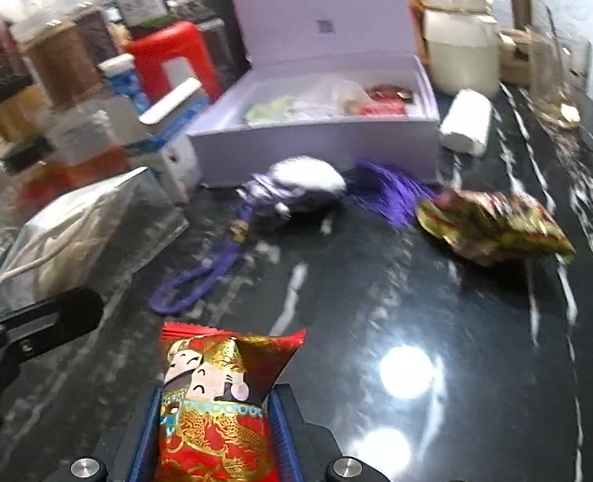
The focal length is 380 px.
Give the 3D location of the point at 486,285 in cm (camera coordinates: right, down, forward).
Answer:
(12.0, 2.3, 21.7)

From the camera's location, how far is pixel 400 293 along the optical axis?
22.4cm

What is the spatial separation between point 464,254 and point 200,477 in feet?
0.669

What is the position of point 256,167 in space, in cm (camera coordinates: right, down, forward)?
(-3.4, -6.6, 33.8)

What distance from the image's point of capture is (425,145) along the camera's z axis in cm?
28.8

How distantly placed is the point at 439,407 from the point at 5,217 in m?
0.452

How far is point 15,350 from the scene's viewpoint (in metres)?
0.097

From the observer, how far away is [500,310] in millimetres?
201

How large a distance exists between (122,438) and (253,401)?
0.113ft

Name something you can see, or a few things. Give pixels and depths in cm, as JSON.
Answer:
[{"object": "crumpled gold-and-red wrapper", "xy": [494, 226], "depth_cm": 20.4}, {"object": "purple pouch", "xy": [299, 189], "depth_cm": 27.5}, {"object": "red snack packet", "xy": [221, 422], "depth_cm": 8.3}, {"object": "dark marbled counter", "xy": [504, 428], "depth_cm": 14.9}]

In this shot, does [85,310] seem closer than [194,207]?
Yes

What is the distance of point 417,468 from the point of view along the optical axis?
143mm

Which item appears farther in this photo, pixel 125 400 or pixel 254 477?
pixel 125 400

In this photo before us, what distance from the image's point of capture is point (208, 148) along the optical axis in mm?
335

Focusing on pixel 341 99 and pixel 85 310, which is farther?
pixel 341 99

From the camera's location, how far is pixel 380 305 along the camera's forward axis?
0.219 meters

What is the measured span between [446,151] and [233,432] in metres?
0.335

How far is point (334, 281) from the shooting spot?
9.48 inches
